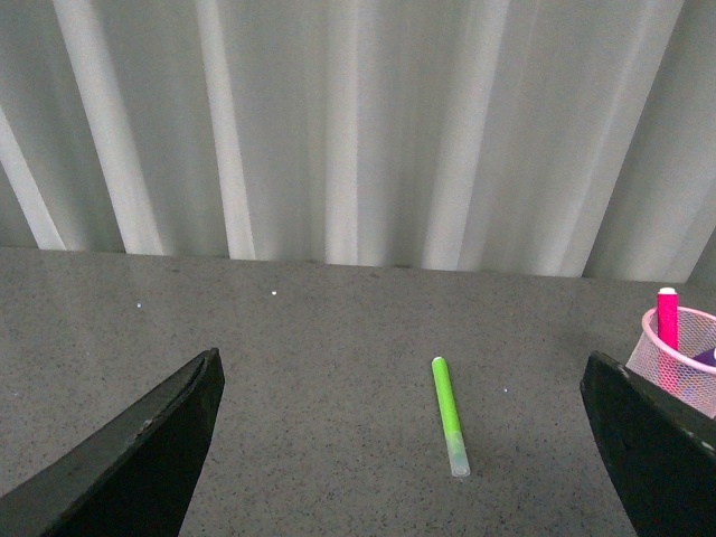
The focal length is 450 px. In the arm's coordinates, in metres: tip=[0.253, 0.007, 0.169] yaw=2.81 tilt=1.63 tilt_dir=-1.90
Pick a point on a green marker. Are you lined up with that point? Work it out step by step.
Green marker: pixel (449, 413)
Going straight down, the gripper lands: below the image
Error right in the image ~ 0.083 m
Error up in the image ~ 0.233 m
Image right, in the arm's axes = (cos(yaw), sin(yaw)) = (cos(2.81), sin(2.81)) = (-0.946, 0.326)
Image up, in the arm's axes = (-sin(yaw), cos(yaw)) = (-0.326, -0.946)
Move = error right * image right + error up * image up = 0.083 * (-0.946, 0.326) + 0.233 * (-0.326, -0.946) = (-0.154, -0.193) m
Target = tip + move = (0.253, 0.007) + (-0.154, -0.193) = (0.099, -0.186) m
Length of the move = sqrt((-0.154)**2 + (-0.193)**2) = 0.247 m
Lined up (within 0.02 m)? 0.247 >= 0.02, so no
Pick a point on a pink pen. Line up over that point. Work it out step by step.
Pink pen: pixel (667, 302)
Going straight down, the gripper lands: below the image
Error right in the image ~ 0.264 m
Error up in the image ~ 0.252 m
Image right, in the arm's axes = (cos(yaw), sin(yaw)) = (cos(2.81), sin(2.81)) = (-0.946, 0.326)
Image up, in the arm's axes = (-sin(yaw), cos(yaw)) = (-0.326, -0.946)
Move = error right * image right + error up * image up = 0.264 * (-0.946, 0.326) + 0.252 * (-0.326, -0.946) = (-0.332, -0.152) m
Target = tip + move = (0.253, 0.007) + (-0.332, -0.152) = (-0.079, -0.145) m
Length of the move = sqrt((-0.332)**2 + (-0.152)**2) = 0.365 m
Already lined up (within 0.02 m)? 0.365 >= 0.02, so no
